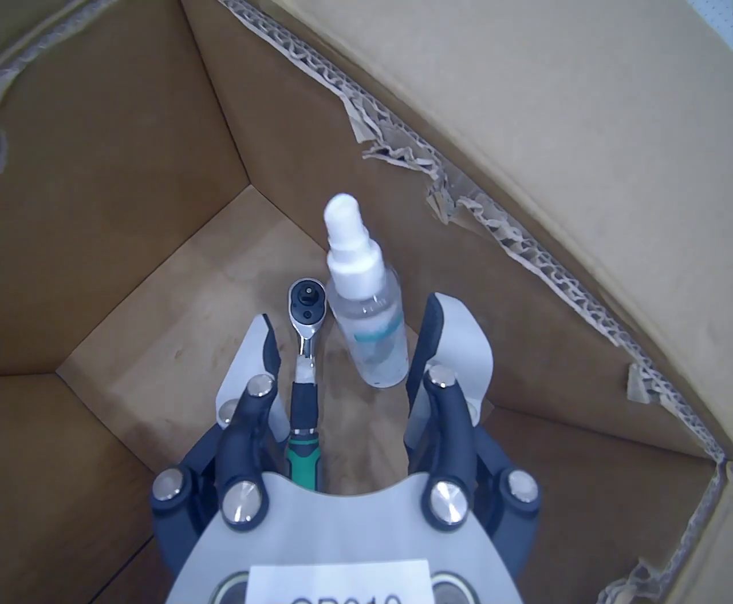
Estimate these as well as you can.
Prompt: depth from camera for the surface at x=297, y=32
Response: 0.087 m

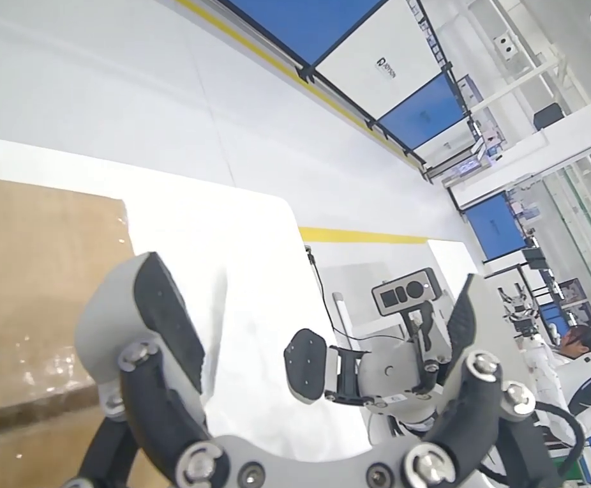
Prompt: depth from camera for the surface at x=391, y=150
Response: 4.037 m

